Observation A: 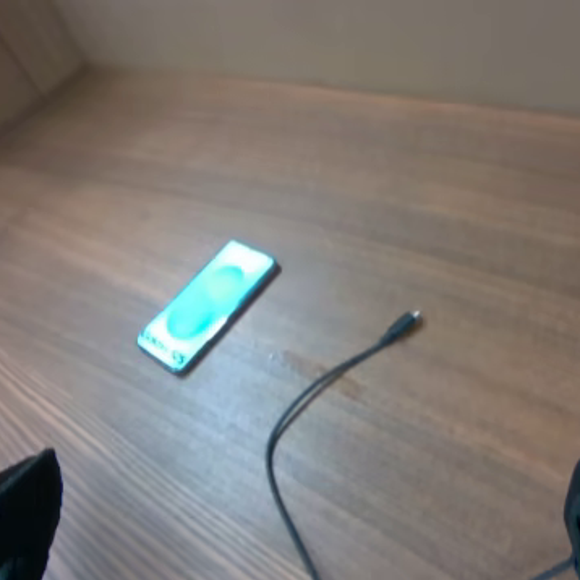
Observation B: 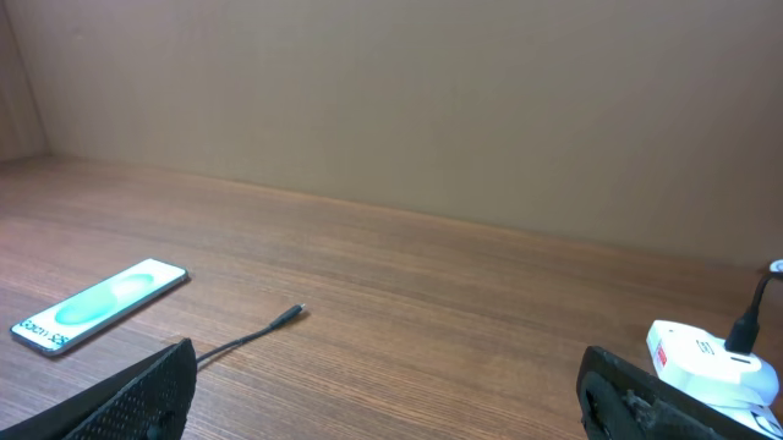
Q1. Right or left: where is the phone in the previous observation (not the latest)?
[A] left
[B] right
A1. A

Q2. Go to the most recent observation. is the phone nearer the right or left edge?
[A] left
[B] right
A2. A

